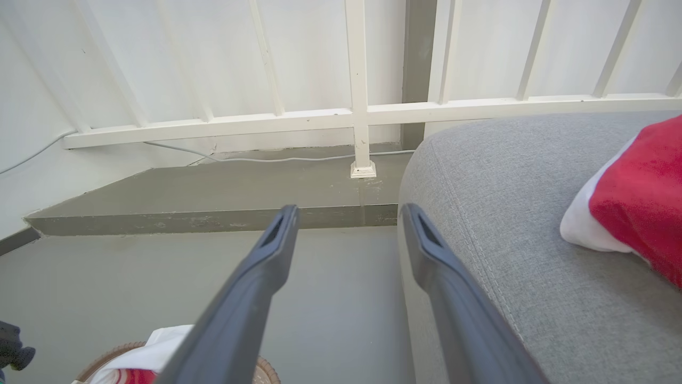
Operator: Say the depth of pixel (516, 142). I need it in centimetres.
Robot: 28.3
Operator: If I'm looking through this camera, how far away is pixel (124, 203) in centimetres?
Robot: 72.6
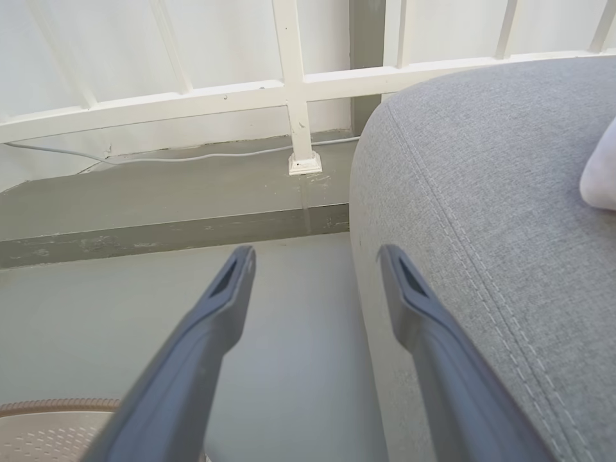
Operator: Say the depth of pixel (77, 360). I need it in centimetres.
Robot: 47.7
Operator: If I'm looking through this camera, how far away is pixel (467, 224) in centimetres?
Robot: 17.5
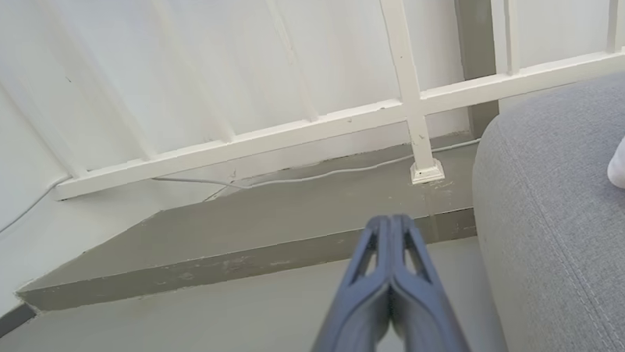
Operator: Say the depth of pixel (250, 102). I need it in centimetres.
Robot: 104.7
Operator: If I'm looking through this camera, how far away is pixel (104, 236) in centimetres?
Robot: 105.0
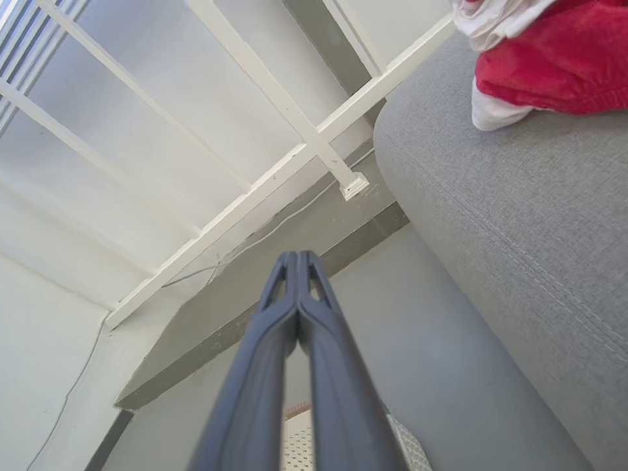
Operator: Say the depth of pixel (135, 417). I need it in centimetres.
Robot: 96.1
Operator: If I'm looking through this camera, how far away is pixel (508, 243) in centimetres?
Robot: 22.8
